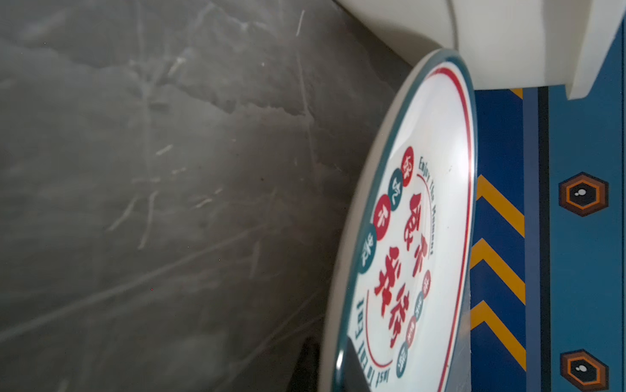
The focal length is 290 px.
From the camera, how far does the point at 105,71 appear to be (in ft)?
0.211

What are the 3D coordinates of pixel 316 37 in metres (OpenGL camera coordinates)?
(0.002, 0.060, -0.116)

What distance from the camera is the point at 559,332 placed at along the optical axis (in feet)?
1.124

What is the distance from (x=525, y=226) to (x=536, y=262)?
0.142 feet

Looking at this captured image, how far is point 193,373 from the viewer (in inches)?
3.17

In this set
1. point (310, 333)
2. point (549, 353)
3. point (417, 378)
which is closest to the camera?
point (310, 333)

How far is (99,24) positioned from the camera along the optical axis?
0.063m

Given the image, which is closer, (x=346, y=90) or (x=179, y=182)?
(x=179, y=182)

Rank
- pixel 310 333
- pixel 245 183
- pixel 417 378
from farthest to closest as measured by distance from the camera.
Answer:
1. pixel 417 378
2. pixel 310 333
3. pixel 245 183

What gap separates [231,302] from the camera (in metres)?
0.089

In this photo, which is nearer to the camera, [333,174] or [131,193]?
[131,193]

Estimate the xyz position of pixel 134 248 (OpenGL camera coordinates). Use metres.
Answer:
(-0.041, -0.011, -0.069)

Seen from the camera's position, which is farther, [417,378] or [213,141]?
[417,378]

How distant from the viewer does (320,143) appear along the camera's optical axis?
4.67 inches

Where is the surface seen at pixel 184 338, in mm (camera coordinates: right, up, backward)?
(-34, -35, -79)

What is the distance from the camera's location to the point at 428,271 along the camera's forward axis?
0.644ft

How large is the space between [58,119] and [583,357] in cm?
50.1

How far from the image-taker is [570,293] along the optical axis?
1.094 ft

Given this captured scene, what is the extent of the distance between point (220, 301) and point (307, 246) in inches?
1.53

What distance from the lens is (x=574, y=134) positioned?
1.046 feet

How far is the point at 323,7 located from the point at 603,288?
420 millimetres

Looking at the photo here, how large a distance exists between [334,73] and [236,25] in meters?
0.049

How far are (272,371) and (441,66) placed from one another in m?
0.126
